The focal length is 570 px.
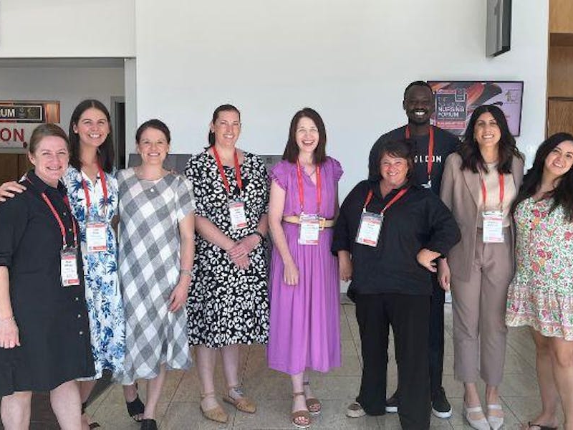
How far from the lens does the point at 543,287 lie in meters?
2.61

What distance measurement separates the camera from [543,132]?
5.51 m

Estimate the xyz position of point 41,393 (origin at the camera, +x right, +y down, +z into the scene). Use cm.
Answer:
(-149, 109, 353)

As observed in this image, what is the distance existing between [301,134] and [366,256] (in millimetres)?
718

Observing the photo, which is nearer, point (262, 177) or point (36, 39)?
point (262, 177)

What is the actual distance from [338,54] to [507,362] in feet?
10.5

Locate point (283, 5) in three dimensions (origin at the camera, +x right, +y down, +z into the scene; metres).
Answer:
(-0.02, -2.03, 5.57)

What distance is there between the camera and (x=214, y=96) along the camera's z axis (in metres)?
5.69

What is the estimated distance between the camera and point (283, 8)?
5.57 metres

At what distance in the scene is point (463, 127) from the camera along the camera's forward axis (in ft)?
18.2

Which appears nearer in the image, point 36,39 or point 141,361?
point 141,361

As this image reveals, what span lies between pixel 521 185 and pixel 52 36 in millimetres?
5241

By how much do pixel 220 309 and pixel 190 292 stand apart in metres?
0.19

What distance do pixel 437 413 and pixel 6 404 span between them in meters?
2.14

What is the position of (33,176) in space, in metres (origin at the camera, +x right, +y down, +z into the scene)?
(-1.00, -0.15, 2.29)

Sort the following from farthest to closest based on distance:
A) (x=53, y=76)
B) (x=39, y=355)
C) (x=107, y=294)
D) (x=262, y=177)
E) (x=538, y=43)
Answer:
(x=53, y=76)
(x=538, y=43)
(x=262, y=177)
(x=107, y=294)
(x=39, y=355)

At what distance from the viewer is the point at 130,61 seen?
6.15 metres

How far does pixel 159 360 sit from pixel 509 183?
1.92m

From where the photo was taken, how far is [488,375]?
2.96 m

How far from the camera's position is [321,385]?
3.62 m

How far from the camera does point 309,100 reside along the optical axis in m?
5.65

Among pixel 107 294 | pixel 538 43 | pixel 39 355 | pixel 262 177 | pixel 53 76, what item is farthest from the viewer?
pixel 53 76
